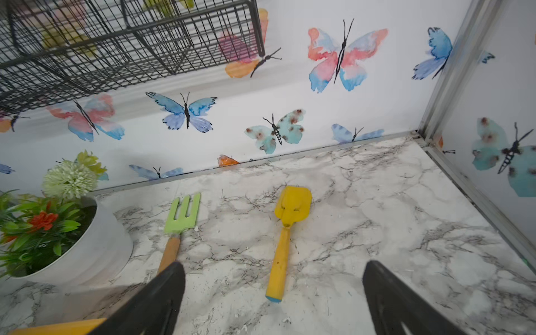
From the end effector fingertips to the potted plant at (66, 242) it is 0.364 metres.
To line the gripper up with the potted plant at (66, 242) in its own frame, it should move 0.308 metres to the left and 0.134 metres down.
